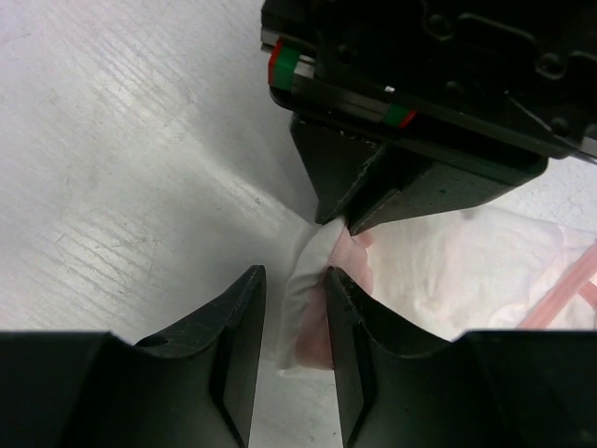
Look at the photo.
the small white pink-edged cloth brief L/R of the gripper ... right
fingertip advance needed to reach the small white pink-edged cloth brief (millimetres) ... 15
